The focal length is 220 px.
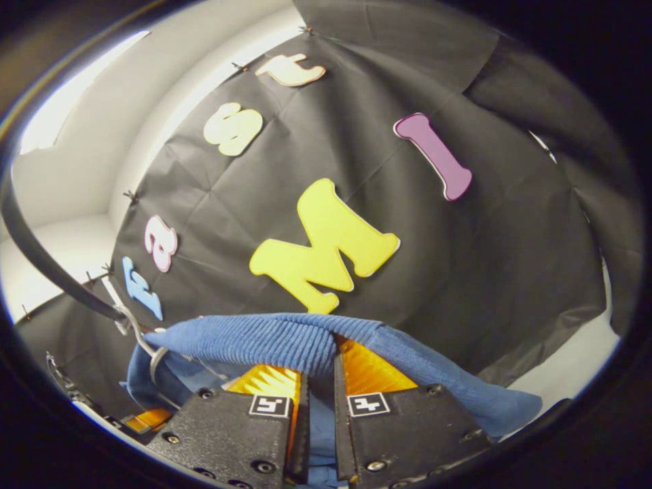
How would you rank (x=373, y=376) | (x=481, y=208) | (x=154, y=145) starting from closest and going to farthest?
(x=373, y=376) < (x=481, y=208) < (x=154, y=145)

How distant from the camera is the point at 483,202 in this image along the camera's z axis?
462 mm

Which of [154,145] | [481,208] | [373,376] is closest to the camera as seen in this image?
[373,376]

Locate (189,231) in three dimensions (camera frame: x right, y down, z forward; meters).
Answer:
(-0.449, -0.053, 0.621)

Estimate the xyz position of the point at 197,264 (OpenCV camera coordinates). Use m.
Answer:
(-0.422, 0.072, 0.626)

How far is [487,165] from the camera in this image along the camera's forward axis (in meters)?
0.44

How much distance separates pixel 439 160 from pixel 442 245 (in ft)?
0.81

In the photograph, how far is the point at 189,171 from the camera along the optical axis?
606mm

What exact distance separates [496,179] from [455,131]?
18.7 centimetres

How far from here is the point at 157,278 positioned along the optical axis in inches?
26.57

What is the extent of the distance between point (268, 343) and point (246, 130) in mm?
680

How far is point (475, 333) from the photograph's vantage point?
0.54 metres

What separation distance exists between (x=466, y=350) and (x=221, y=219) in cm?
93.7

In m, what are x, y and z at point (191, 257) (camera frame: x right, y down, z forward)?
(-0.445, 0.047, 0.628)

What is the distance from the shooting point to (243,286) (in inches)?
23.57

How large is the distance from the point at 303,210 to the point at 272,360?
1.520ft

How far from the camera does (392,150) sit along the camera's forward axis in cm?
48.2

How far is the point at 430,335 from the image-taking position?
0.55 m

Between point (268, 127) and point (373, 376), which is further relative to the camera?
point (268, 127)

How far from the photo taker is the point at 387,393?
66 mm

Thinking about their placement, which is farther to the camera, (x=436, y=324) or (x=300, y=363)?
(x=436, y=324)

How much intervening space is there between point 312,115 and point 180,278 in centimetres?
74.3

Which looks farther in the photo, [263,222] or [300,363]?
[263,222]
